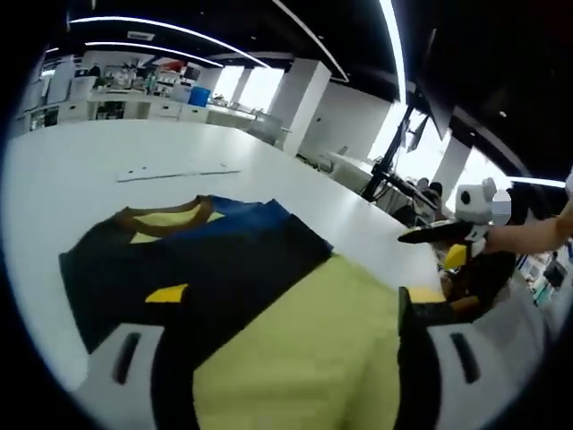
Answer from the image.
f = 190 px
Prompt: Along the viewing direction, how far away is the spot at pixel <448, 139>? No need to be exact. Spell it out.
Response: three hundred thirty-four centimetres

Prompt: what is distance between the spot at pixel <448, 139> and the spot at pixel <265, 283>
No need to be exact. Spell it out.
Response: five hundred thirty-seven centimetres

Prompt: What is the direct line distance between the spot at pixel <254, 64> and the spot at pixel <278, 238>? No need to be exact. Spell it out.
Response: seven hundred fifteen centimetres

